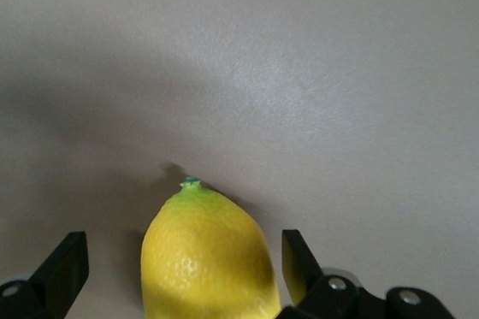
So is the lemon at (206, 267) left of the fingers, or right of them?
right
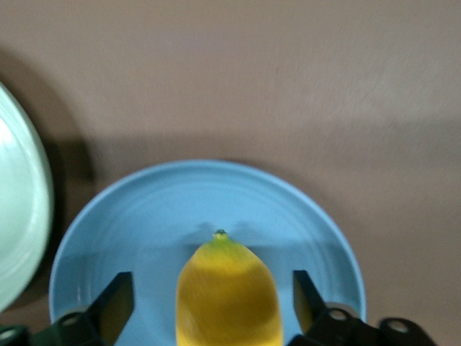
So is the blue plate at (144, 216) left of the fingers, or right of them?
left
